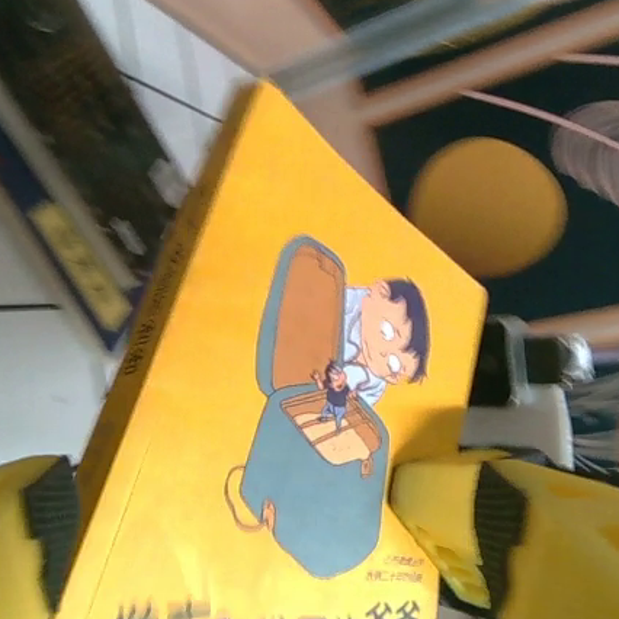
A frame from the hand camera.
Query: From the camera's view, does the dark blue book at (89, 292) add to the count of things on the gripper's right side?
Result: no
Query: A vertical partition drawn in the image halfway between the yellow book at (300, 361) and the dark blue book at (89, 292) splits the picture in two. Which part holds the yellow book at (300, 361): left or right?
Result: right
